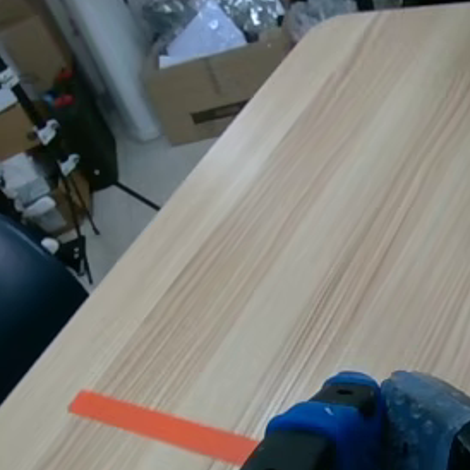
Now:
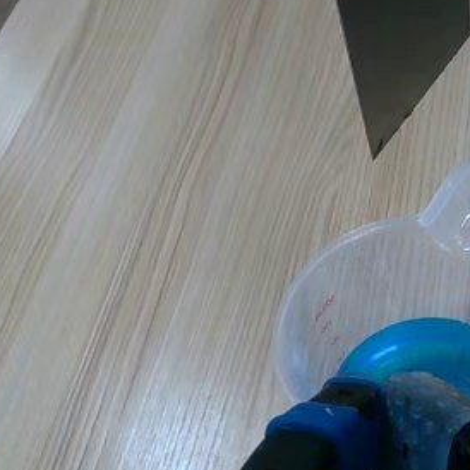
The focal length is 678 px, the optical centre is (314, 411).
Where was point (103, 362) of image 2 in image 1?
[343, 280]
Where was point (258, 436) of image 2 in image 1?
[456, 337]
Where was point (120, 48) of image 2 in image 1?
[382, 71]
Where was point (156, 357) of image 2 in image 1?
[384, 280]
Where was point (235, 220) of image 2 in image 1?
[458, 195]
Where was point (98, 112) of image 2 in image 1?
[359, 114]
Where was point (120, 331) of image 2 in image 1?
[359, 261]
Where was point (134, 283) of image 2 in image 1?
[373, 231]
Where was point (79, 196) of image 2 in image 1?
[337, 170]
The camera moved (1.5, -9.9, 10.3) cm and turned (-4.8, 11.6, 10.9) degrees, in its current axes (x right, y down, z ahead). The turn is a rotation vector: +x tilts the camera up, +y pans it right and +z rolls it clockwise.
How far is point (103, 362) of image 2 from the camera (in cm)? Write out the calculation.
Match in image 1: (343, 280)
Lens distortion: small
With the camera's turn undone = (343, 280) rotated by (4.8, -11.6, -10.9) degrees = (173, 228)
Disparity in y = 228 − 362 = -134 px
Pixels from centre = 228 − 411 = -183 px
Depth = (focal length × move down − pixels from centre × move ahead) / disparity = (678 × (-9.9) − (-183) × 10.3) / (-134) = (-6712.2 − (-1884.9)) / (-134) = -4827.3 / (-134) = 36.0 cm
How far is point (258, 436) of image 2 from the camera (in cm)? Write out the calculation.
Match in image 1: (456, 337)
Lens distortion: small
With the camera's turn undone = (456, 337) rotated by (4.8, -11.6, -10.9) degrees = (297, 268)
Disparity in y = 268 − 436 = -168 px
Pixels from centre = 268 − 411 = -143 px
Depth = (focal length × move down − pixels from centre × move ahead) / disparity = (678 × (-9.9) − (-143) × 10.3) / (-168) = (-6712.2 − (-1472.9)) / (-168) = -5239.3 / (-168) = 31.2 cm
